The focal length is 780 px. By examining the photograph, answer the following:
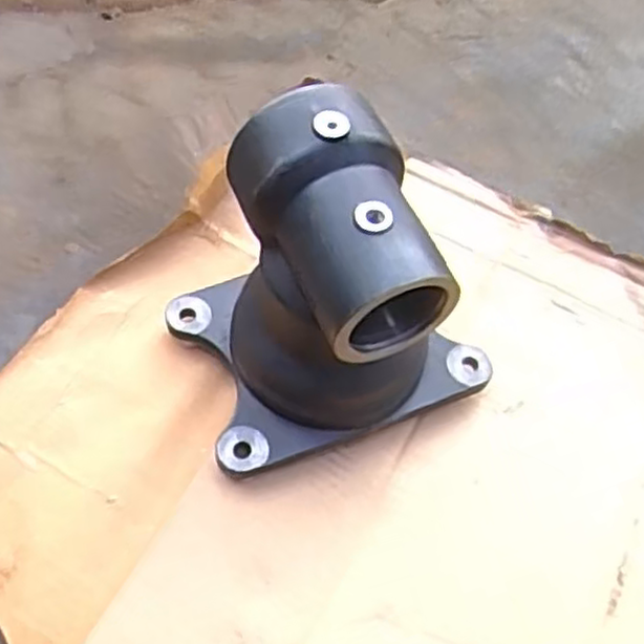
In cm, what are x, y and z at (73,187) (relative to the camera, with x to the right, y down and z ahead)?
(-21.8, -11.8, 68.5)

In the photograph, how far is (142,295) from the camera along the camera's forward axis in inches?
24.23

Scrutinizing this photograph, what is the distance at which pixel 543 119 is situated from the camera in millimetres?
799

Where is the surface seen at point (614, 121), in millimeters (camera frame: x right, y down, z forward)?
(308, -212, 817)

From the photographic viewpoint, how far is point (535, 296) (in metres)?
0.659

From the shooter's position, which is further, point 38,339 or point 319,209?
point 38,339

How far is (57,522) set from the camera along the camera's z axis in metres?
0.524

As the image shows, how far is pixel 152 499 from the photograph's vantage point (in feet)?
1.774

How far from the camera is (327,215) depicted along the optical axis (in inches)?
17.22

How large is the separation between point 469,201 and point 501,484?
25.7 cm

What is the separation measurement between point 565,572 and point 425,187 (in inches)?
13.13

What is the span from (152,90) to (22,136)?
0.130m

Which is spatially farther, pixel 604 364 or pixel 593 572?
pixel 604 364

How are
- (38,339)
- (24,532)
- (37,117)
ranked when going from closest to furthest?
(24,532) < (38,339) < (37,117)

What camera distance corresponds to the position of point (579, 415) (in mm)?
607

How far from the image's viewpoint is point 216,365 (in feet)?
1.956

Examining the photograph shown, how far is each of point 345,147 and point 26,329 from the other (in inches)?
12.15

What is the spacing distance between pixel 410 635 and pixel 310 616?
0.065 meters

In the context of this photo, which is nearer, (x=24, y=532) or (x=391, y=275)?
(x=391, y=275)

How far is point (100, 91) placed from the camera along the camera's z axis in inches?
29.68

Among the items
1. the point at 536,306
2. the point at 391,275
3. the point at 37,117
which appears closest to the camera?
the point at 391,275

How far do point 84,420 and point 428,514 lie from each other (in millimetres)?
255

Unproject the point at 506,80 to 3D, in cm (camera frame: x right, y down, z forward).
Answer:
(19.6, -25.7, 82.2)
